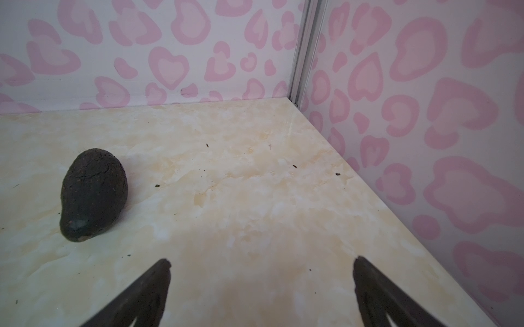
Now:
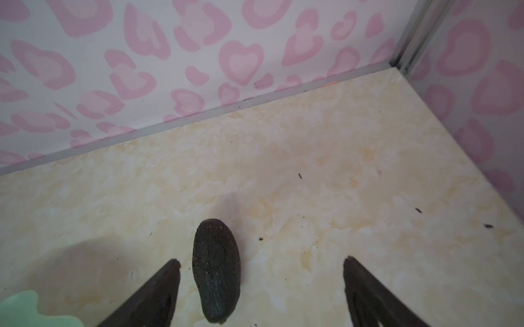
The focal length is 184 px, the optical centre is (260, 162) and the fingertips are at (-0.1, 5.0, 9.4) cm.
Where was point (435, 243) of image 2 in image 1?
[305, 184]
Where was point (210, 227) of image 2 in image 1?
[98, 150]
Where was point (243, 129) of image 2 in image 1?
[163, 115]
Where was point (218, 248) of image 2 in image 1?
[101, 162]
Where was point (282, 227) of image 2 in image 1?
[181, 177]
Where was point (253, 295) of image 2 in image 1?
[134, 229]
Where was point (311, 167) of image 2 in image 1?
[218, 141]
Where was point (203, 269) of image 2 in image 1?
[75, 178]
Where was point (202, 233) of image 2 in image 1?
[86, 153]
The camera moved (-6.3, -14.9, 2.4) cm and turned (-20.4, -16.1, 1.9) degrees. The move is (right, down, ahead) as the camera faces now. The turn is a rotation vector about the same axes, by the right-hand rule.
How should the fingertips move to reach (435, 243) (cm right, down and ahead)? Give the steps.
Same point in image 1: (305, 184)
Lens distortion: small
Without the rotation = (305, 184) rotated by (20.4, 16.1, -1.9) degrees = (368, 113)
Parallax in y = 113 - 243 = -130 px
Pixels from centre = 113 - 162 = -49 px
Depth = (focal length * move down - pixels from centre * move ahead) / parallax = (184 * (-14.9) - (-49) * 2.4) / (-130) = (-2741.6 - (-117.6)) / (-130) = -2624 / (-130) = 20.2 cm
Right of the camera ~ 19.4 cm
Down from the camera ~ 8.3 cm
Offset = (right, down, depth) - fingertips = (19.4, 8.3, 20.2) - (-0.1, 5.0, 9.4) = (19.5, 3.3, 10.8) cm
Between the fingers? no
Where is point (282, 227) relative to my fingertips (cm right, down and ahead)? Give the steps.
Same point in image 1: (181, 177)
Lens distortion: small
Without the rotation = (181, 177) rotated by (20.4, 16.1, -1.9) degrees = (235, 113)
Parallax in y = 113 - 227 = -114 px
Pixels from centre = 113 - 162 = -49 px
Depth = (focal length * move down - pixels from centre * move ahead) / parallax = (184 * (-14.9) - (-49) * 2.4) / (-114) = (-2741.6 - (-117.6)) / (-114) = -2624 / (-114) = 23.0 cm
Right of the camera ~ 2.7 cm
Down from the camera ~ 7.6 cm
Offset = (right, down, depth) - fingertips = (2.7, 7.6, 23.0) - (-0.1, 5.0, 9.4) = (2.8, 2.6, 13.6) cm
Between the fingers? no
